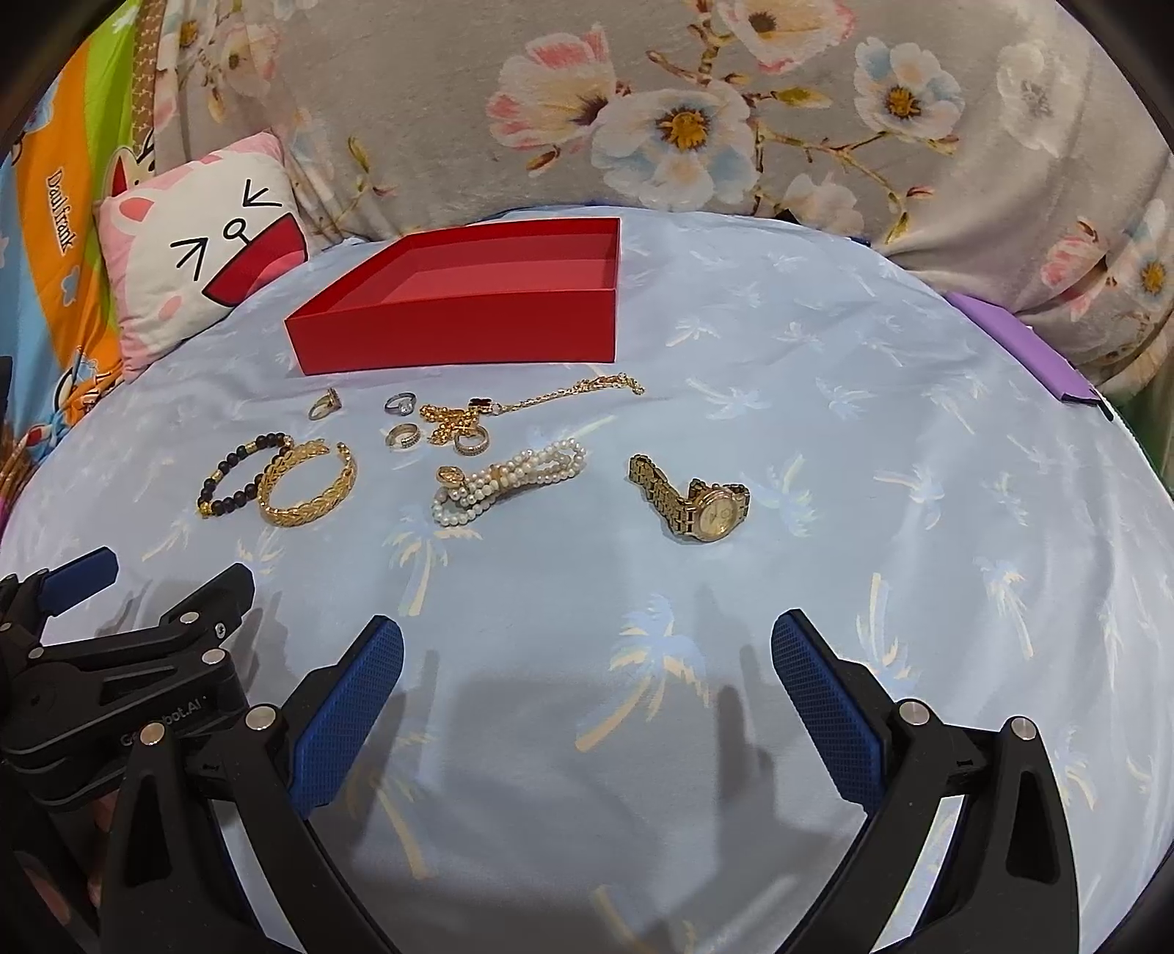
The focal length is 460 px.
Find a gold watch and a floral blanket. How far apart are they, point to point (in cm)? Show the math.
Gold watch: at (693, 499), depth ≈ 17.4 cm
Floral blanket: at (660, 110), depth ≈ 42.1 cm
Gap in the image plane ≈ 49.4 cm
Depth gap = 42.1 - 17.4 = 24.7 cm
Straight-line distance = √(gap in the image plane² + depth gap²) = √(49.4² + 24.7²) = 55.2 cm
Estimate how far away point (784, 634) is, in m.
0.105
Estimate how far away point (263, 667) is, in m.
0.132
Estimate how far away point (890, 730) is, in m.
0.060
